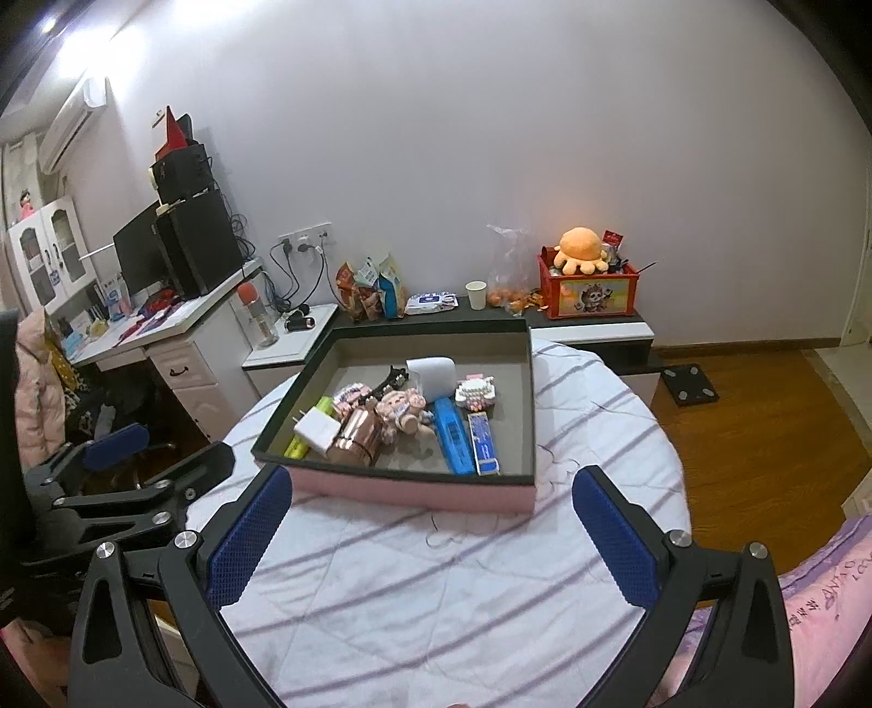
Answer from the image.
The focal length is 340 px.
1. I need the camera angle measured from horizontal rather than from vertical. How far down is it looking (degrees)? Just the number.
34
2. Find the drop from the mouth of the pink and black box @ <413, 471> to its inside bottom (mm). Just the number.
53
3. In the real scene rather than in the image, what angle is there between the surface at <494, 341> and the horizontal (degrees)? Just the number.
80
